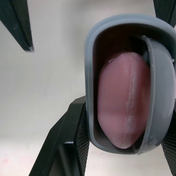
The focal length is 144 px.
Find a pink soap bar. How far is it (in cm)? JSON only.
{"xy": [123, 99], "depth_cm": 5.7}
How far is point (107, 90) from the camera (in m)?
0.06
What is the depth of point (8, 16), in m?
0.07
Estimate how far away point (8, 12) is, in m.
0.07
